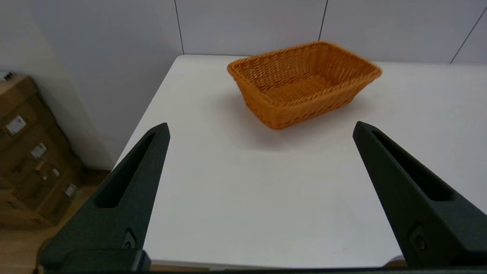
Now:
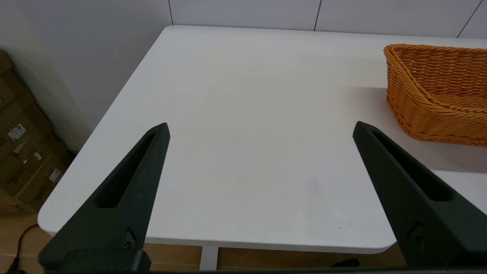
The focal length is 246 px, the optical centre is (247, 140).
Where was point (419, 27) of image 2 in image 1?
[414, 53]
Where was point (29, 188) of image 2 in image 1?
[47, 203]
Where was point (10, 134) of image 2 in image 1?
[32, 152]
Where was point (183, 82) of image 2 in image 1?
[193, 112]
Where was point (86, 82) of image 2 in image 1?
[102, 104]
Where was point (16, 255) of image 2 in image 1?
[35, 267]
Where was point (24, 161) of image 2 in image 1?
[44, 177]
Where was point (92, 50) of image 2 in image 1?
[109, 77]
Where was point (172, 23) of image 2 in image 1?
[183, 52]
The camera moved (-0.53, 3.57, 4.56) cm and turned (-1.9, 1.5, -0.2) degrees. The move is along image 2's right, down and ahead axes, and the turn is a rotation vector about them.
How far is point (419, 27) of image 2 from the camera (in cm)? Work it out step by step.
Same point in image 1: (414, 53)
Lens distortion: small
Corrected for the turn = (414, 53) rotated by (1.9, -1.5, 0.2) degrees = (407, 46)
Disparity in y = 46 - 27 = 19 px
Pixels from centre = 46 - 140 = -94 px
Depth = (focal length * move down - pixels from centre * move ahead) / disparity = (246 * 3.57 - (-94) * 4.56) / 19 = (878.22 - (-428.64)) / 19 = 1306.86 / 19 = 68.8 cm
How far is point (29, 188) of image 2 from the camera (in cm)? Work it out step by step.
Same point in image 1: (47, 203)
Lens distortion: small
Corrected for the turn = (47, 203) rotated by (1.9, -1.5, 0.2) degrees = (38, 195)
Disparity in x = 38 - 29 = 9 px, too small to triangulate
Depth ≈ 93.8 cm
